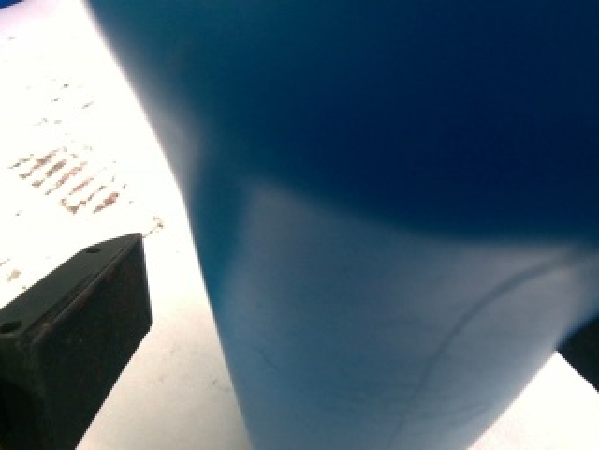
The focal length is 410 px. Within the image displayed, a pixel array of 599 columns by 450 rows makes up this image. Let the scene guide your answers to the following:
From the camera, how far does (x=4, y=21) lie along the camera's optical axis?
0.34m

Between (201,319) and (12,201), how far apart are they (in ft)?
0.42

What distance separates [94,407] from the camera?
7.3cm

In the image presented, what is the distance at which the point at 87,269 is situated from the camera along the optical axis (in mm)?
75

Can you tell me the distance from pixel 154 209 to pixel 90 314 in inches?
5.96

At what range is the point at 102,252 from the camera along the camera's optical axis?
0.08 meters

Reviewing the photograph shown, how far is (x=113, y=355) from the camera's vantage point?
0.08 meters

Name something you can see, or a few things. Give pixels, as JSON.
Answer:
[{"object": "blue bottle", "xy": [431, 188]}]

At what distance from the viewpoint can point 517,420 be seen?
0.15 metres

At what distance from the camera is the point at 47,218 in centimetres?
20.9

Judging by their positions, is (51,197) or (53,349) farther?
(51,197)

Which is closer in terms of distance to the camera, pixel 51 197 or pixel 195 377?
pixel 195 377

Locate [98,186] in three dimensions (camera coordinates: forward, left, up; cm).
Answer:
(22.4, 11.1, 2.1)

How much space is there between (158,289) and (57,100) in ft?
0.58

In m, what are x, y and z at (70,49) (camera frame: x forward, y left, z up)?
(0.317, 0.179, 0.137)

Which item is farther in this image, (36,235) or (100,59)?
(100,59)

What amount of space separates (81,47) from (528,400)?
370 mm

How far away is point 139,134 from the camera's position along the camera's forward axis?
0.25 metres
